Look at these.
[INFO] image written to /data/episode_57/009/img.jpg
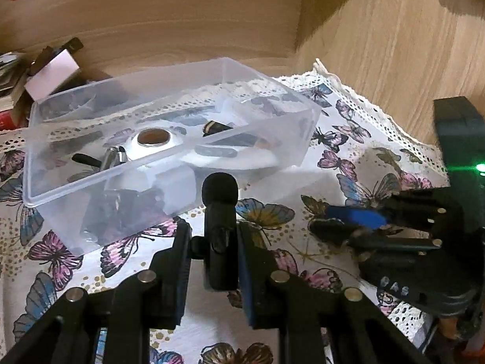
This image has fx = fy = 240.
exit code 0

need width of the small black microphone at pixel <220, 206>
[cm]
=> around 1.5 cm
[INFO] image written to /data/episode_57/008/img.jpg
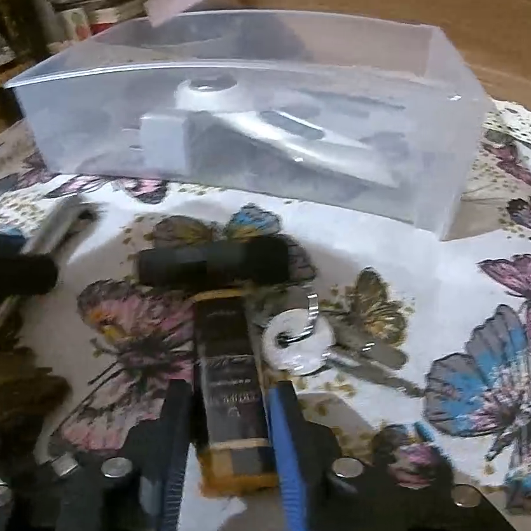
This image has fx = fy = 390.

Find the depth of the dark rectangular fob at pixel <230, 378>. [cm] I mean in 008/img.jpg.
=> around 12.1 cm
